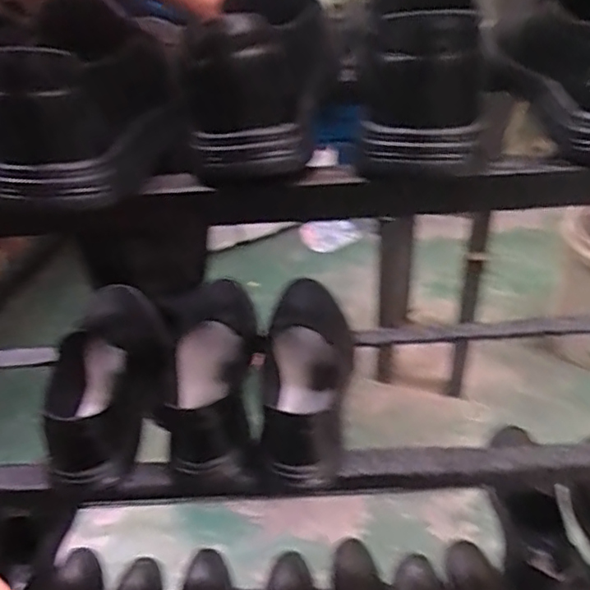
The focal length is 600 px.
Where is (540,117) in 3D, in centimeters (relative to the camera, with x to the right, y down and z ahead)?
(16.6, -12.1, 40.5)

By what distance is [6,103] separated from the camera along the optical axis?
34.2 cm

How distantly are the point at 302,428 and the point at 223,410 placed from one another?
71mm

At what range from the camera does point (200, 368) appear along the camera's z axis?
26.35 inches

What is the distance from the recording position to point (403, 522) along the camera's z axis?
1.24 m

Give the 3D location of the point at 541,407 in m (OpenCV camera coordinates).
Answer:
(0.635, 0.290, 1.534)

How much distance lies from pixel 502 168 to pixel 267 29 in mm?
165

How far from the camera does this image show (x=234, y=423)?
525 mm

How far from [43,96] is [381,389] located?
1.32m

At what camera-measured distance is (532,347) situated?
148.0cm

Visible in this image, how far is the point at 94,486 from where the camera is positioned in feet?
1.78

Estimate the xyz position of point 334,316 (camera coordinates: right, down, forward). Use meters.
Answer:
(0.041, 0.023, 0.628)

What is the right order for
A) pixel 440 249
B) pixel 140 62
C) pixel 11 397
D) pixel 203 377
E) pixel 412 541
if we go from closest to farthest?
pixel 140 62, pixel 203 377, pixel 412 541, pixel 11 397, pixel 440 249

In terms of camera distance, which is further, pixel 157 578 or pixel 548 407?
pixel 548 407

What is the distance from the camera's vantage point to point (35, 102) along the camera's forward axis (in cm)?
33.7

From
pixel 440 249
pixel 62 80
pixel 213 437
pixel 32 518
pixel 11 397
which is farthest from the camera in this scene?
pixel 440 249

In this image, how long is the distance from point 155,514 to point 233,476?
2.821 ft

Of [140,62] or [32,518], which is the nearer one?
[140,62]

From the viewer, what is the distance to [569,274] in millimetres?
1474

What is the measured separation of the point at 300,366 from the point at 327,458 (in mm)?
171

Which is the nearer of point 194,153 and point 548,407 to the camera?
point 194,153

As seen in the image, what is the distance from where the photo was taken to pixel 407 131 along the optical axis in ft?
1.16
